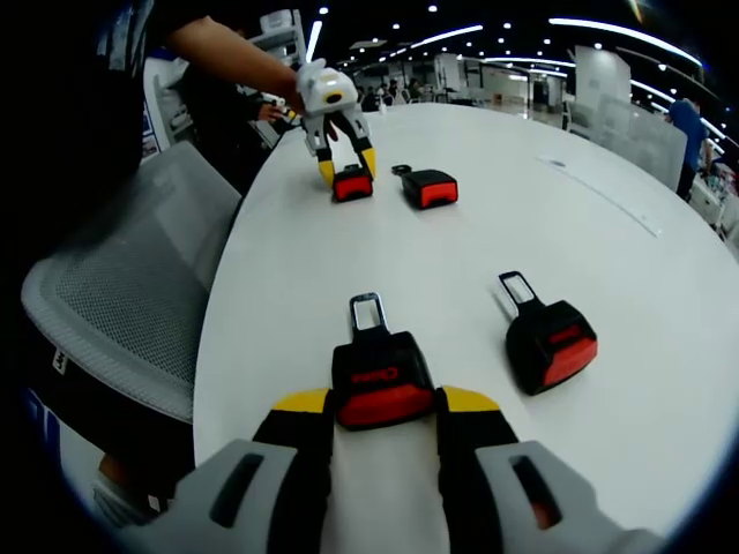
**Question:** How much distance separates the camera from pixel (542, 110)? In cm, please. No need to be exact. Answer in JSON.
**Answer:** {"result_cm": 362}

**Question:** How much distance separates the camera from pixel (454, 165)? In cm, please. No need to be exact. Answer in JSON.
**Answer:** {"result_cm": 36}

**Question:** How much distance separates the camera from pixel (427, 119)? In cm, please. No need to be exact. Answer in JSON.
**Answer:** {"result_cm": 76}

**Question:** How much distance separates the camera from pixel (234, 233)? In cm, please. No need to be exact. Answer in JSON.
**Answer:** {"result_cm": 31}

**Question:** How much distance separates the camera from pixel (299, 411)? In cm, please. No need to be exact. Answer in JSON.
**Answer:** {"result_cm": 8}

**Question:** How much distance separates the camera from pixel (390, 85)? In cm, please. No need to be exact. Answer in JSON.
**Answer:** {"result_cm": 458}

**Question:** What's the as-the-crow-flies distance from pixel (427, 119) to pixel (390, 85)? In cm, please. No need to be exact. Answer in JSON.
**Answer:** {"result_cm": 575}

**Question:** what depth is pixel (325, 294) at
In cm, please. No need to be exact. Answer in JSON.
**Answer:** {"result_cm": 19}

